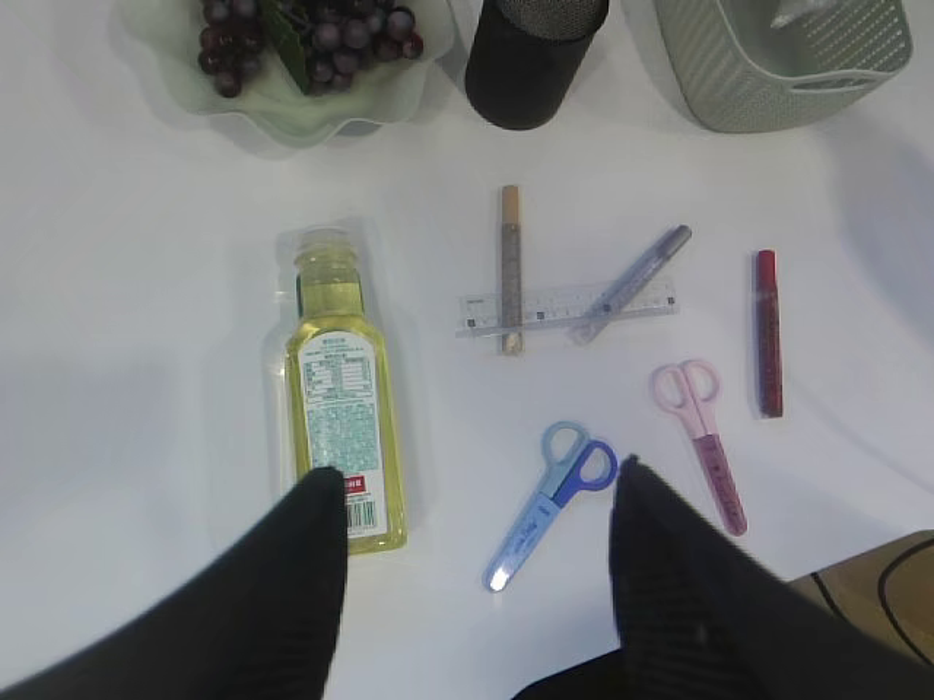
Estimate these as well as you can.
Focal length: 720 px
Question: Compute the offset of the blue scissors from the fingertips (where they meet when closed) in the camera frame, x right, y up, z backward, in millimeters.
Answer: (55, -77, -353)

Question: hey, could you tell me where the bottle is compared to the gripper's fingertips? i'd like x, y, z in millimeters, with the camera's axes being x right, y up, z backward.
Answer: (-75, -7, -291)

